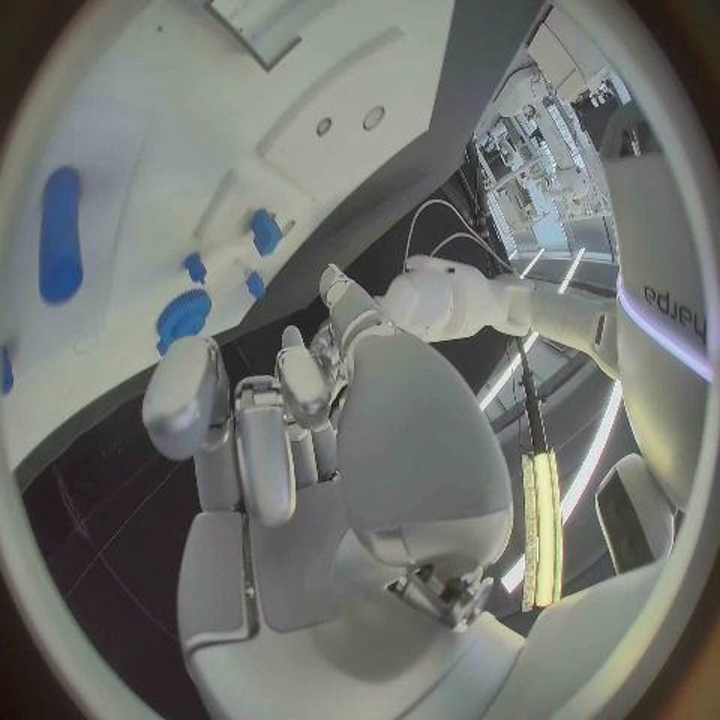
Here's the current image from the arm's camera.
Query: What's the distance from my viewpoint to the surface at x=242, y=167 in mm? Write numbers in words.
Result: ninety-seven millimetres
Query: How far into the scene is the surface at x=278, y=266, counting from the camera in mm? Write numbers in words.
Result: two hundred eighty-three millimetres
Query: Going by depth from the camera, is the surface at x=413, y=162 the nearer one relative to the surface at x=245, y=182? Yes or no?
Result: no
